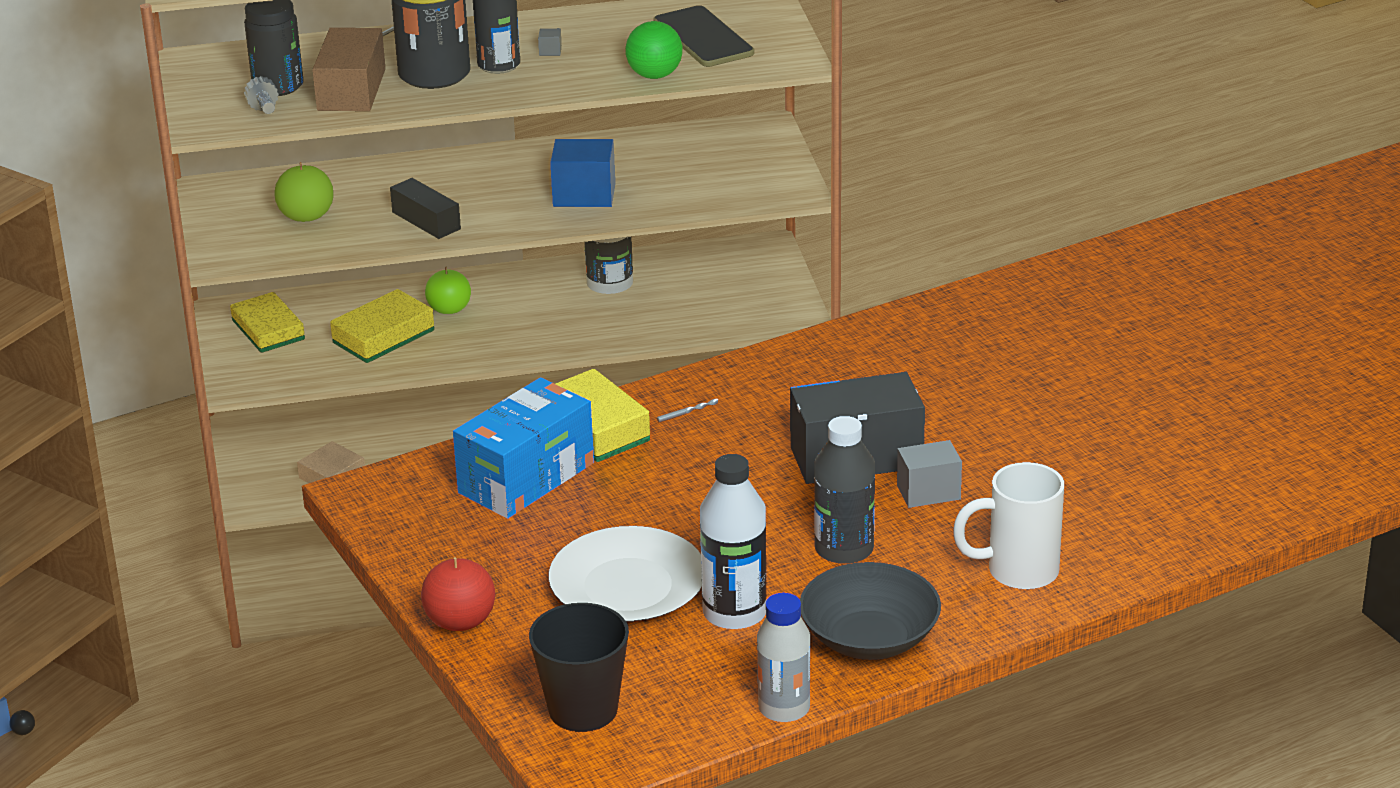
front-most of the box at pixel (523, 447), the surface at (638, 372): the box at pixel (523, 447)
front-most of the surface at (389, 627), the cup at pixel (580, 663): the cup at pixel (580, 663)
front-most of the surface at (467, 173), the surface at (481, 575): the surface at (481, 575)
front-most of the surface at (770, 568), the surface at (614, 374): the surface at (770, 568)
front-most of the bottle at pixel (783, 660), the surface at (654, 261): the bottle at pixel (783, 660)
